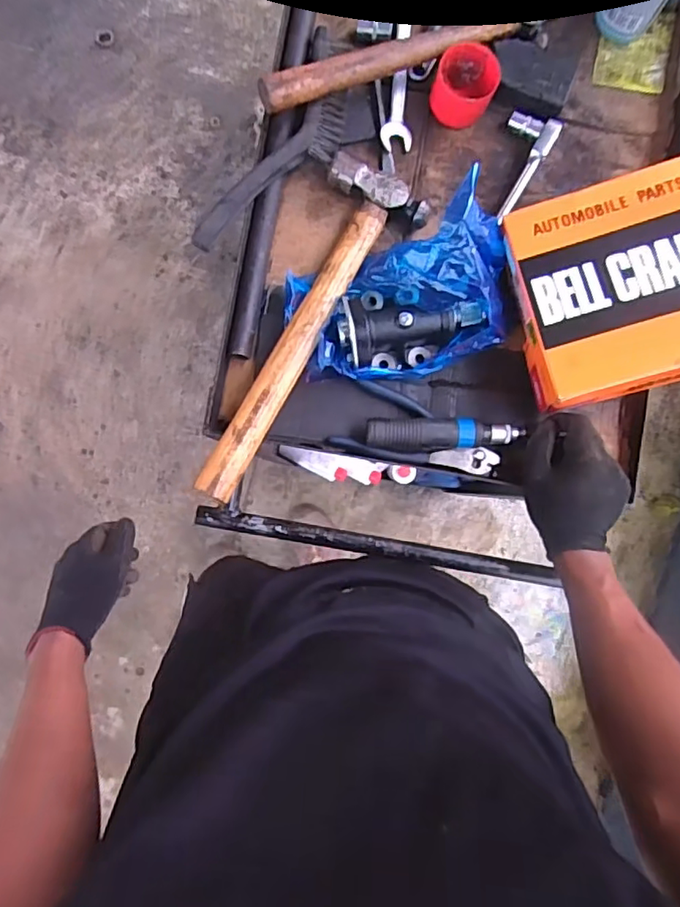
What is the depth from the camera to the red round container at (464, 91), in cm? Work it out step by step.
Edge pixels: (464, 43), (464, 128)
True span across the view ≈ 9.4 cm
Span in pixels = 128 − 43 = 85 px
Focal length ≈ 580 px
Distance = focal length × true span ÷ span in pixels = 580 × 9.4 ÷ 85 = 64.1 cm
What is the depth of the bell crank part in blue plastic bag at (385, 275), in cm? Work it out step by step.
Edge pixels: (285, 325), (492, 216)
True span across the view ≈ 23.4 cm
Span in pixels = √((492 − 285)² + (325 − 216)²) = 234 px
Distance = focal length × true span ÷ span in pixels = 580 × 23.4 ÷ 234 = 58.0 cm
